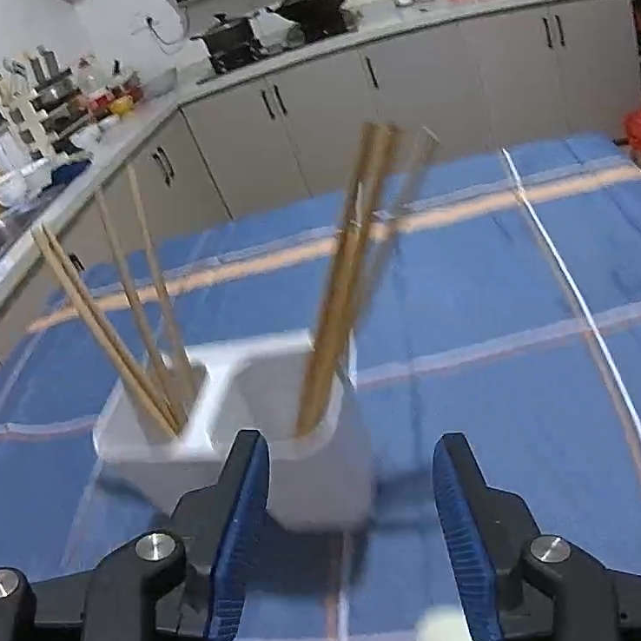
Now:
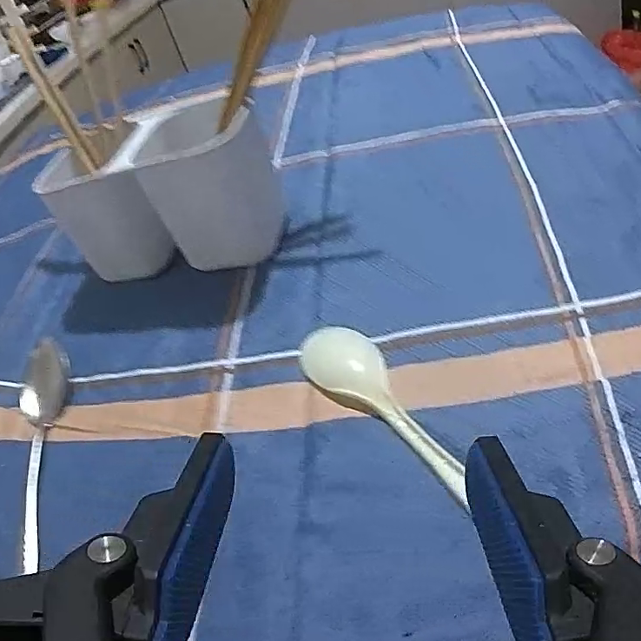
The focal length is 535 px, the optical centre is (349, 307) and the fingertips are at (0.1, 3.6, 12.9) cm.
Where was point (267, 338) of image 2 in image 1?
[377, 619]
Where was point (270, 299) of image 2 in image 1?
[375, 572]
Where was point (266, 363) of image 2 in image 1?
out of view
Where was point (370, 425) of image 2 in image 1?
out of view
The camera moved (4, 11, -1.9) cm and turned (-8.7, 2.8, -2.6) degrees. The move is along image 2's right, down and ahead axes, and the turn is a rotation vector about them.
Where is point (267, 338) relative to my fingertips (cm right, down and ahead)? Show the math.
In image 1: (377, 619)
Lens distortion: too large to triangulate
Depth ~ 29.0 cm
Right of the camera = (x - centre x) * depth / focal length = (267 - 349) * 29.0 / 535 = -4.4 cm
Down from the camera = (y - centre y) * depth / focal length = (338 - 307) * 29.0 / 535 = 1.7 cm
Offset = (right, down, depth) - fingertips = (-4.4, 1.7, 29.0) - (0.1, 3.6, 12.9) = (-4.5, -1.9, 16.1) cm
Would closing now pinch that exact spot? no
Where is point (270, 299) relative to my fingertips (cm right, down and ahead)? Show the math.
In image 1: (375, 572)
Lens distortion: too large to triangulate
Depth ~ 31.0 cm
Right of the camera = (x - centre x) * depth / focal length = (270 - 349) * 31.0 / 535 = -4.6 cm
Down from the camera = (y - centre y) * depth / focal length = (299 - 307) * 31.0 / 535 = -0.5 cm
Offset = (right, down, depth) - fingertips = (-4.6, -0.5, 31.0) - (0.1, 3.6, 12.9) = (-4.7, -4.1, 18.1) cm
Would closing now pinch that exact spot? no
